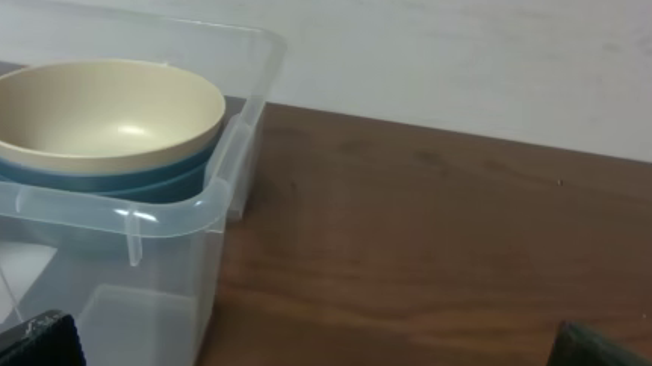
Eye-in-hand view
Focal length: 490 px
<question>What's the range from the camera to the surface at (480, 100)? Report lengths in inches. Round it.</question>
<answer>It's about 23 in away.</answer>
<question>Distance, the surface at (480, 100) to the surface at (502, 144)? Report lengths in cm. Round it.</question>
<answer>roughly 6 cm</answer>
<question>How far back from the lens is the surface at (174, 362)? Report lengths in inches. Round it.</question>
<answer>Roughly 10 in from the viewpoint.</answer>
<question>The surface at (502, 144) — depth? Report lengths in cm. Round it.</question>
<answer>Roughly 60 cm.</answer>
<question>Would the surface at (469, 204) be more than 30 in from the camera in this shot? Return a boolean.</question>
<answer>false</answer>
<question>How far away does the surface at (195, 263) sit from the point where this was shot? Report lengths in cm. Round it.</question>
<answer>The surface at (195, 263) sits about 20 cm away.</answer>
